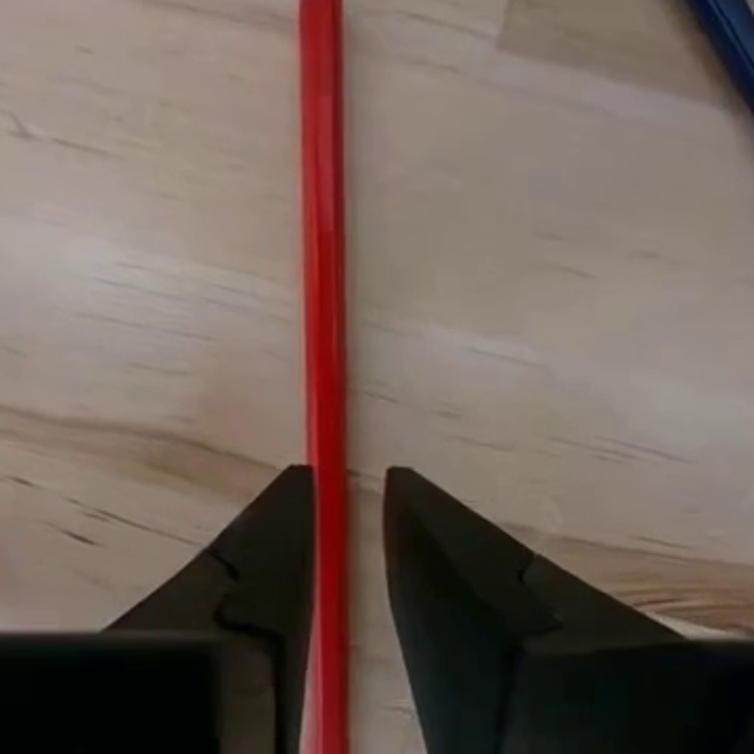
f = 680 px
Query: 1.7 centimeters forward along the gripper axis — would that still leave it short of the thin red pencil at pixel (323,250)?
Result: Yes
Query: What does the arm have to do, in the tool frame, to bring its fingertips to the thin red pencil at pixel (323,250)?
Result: 0.6 centimeters left / 3.6 centimeters up / 2.8 centimeters forward
